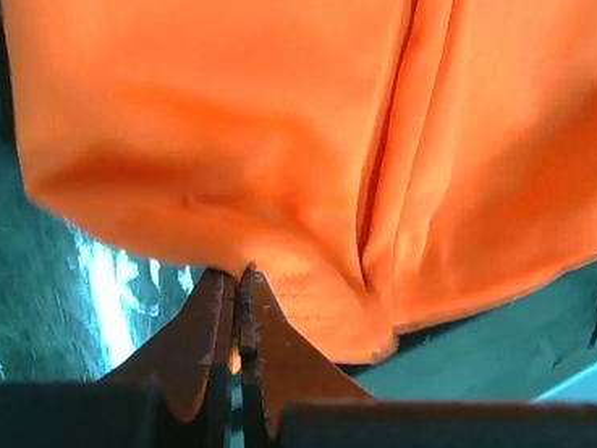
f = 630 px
**Question:** What's the distance from my viewpoint to the spot at pixel column 528, row 185, in m? Digits only.
**Answer:** 0.24

**Question:** Please verify whether the lens is less than 0.048 m from the spot at pixel column 277, row 395. (Y/N)
**Answer:** N

**Question:** Say which is more distant from the camera: the spot at pixel column 175, row 270 or the spot at pixel column 497, row 335.
**Answer:** spot at pixel column 497, row 335

**Question:** I need to know: is the spot at pixel column 329, row 154 over 0.4 m from the camera? (Y/N)
**Answer:** N

**Question:** Distance from the spot at pixel column 528, row 185 to the spot at pixel column 175, row 270, in m? Digits only.
**Answer:** 0.14

